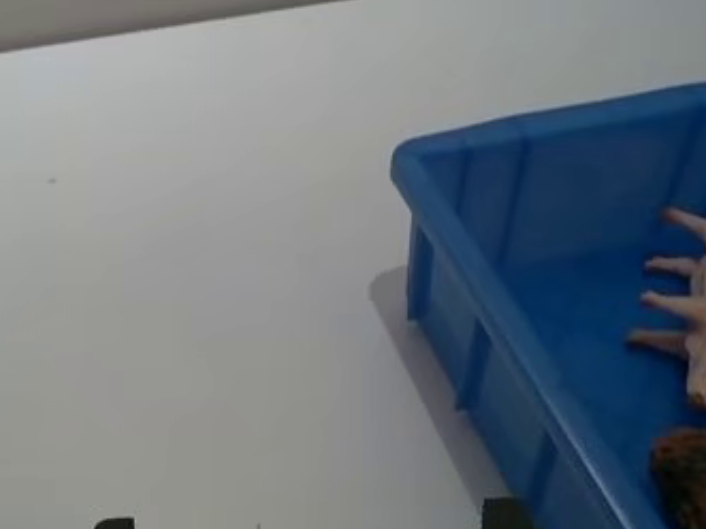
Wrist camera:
1. If you measured from the camera, would the surface at (451, 436) or the surface at (353, 286) be closer?
The surface at (451, 436).
2. Could you figure out which of the surface at (254, 244) and the surface at (408, 50) is farther away?
The surface at (408, 50).
3. Now determine: the surface at (672, 306) or the surface at (553, 438), which is farther from the camera?
The surface at (672, 306).
4. How far does the surface at (638, 333) lie from the point of view of this shot in cm? Round it.
33 cm.
5. If I drew a straight line from the surface at (408, 50) to the surface at (451, 436), how long would it be in cm? Round it.
26 cm.
